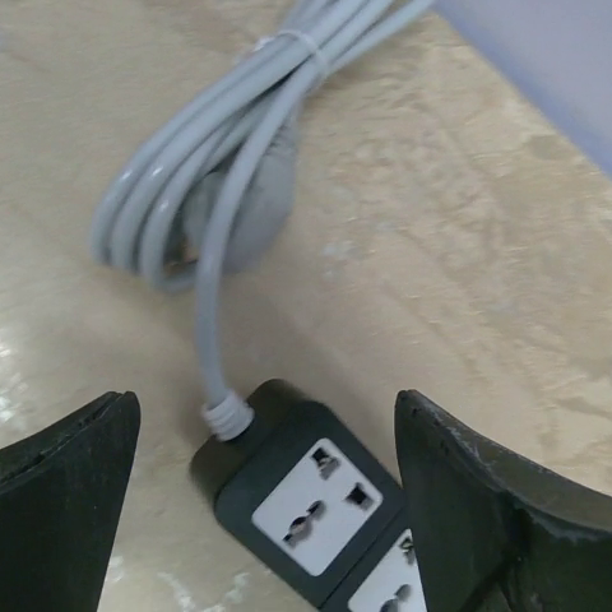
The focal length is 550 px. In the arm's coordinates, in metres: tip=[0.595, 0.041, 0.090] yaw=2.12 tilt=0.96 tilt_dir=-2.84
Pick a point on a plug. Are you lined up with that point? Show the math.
Plug: pixel (306, 497)
Going straight down, the gripper lands at: (237, 396)
Offset right in the image: about 0.021 m
Offset up in the image: about -0.031 m
Image right, in the arm's axes = (cos(yaw), sin(yaw)) = (cos(2.12), sin(2.12)) = (-0.522, 0.853)
Image up, in the arm's axes = (-sin(yaw), cos(yaw)) = (-0.853, -0.522)
Move = offset right * image right + offset up * image up = 0.021 * (-0.522, 0.853) + (-0.031) * (-0.853, -0.522) = (0.015, 0.034) m
Target = tip + move = (0.595, 0.041) + (0.015, 0.034) = (0.610, 0.075) m
Length of the move = sqrt(0.015^2 + 0.034^2) = 0.037 m
Lined up (within 0.02 m)? 0.037 >= 0.02, so no
